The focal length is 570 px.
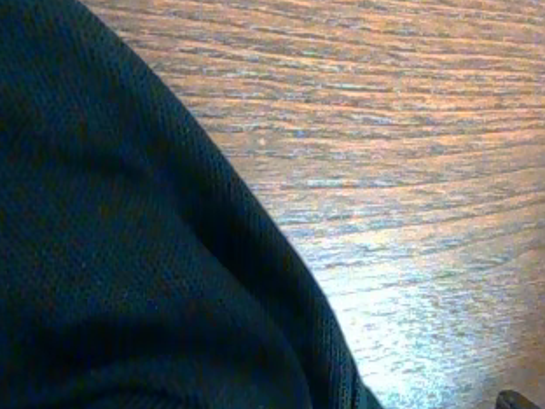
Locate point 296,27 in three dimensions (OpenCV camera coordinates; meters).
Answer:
(0.005, -0.037, 0.121)

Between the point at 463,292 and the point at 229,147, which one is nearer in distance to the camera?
the point at 229,147

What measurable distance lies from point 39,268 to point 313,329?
50 millimetres

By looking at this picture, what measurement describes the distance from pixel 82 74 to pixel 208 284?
0.038 meters

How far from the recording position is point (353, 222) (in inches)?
5.16

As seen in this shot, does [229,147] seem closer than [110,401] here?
No

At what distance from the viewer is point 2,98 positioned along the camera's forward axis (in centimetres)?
8.4

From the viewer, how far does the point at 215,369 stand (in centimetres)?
9.3

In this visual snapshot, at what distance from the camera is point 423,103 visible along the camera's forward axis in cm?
13.8

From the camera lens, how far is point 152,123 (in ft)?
0.305

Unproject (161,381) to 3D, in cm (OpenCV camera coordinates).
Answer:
(-1.7, 2.8, 8.9)

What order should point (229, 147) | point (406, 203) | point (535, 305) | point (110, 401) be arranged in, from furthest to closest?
point (535, 305) > point (406, 203) > point (229, 147) > point (110, 401)

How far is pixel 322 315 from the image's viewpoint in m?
0.109

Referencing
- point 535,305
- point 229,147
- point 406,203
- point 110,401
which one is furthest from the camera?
point 535,305

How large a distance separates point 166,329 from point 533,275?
0.116m

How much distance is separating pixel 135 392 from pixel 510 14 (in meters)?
0.131

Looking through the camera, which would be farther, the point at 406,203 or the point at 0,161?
the point at 406,203

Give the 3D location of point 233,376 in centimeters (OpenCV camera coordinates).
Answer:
(-0.6, 2.9, 9.4)

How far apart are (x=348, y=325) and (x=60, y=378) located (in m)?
0.066

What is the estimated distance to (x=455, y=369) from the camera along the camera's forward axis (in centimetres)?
14.9

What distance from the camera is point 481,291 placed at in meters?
0.151

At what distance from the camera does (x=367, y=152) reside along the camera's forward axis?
131 mm
